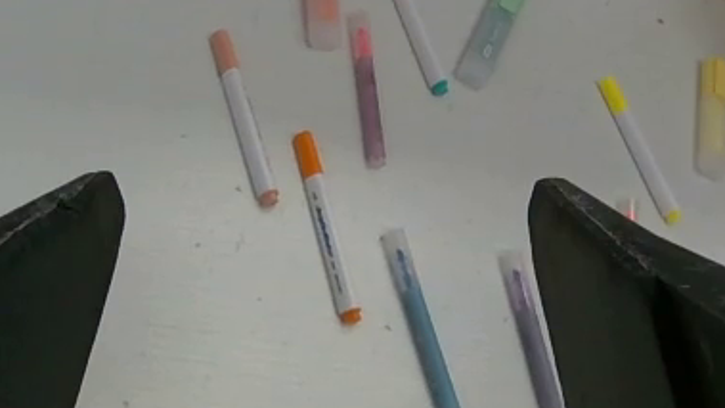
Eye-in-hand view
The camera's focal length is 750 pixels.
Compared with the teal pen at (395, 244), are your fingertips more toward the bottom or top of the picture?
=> top
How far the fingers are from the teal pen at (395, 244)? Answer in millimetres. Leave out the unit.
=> 332
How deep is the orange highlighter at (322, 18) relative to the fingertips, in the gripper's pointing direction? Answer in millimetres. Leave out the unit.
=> 302
